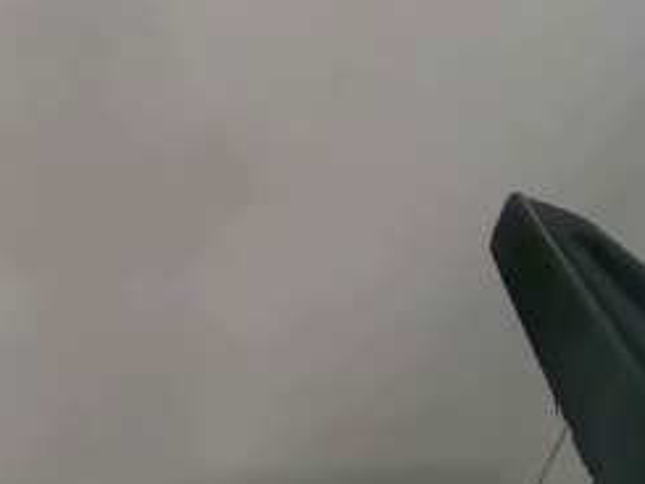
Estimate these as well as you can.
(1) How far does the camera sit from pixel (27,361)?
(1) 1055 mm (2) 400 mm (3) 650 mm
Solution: (2) 400 mm
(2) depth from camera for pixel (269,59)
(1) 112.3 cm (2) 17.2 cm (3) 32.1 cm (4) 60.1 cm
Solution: (3) 32.1 cm
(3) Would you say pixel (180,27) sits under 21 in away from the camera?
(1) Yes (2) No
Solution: (1) Yes
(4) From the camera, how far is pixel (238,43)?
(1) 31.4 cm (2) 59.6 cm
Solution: (1) 31.4 cm
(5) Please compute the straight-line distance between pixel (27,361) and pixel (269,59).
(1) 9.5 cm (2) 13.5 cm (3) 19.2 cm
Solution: (3) 19.2 cm
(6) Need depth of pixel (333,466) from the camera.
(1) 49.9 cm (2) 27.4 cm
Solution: (1) 49.9 cm
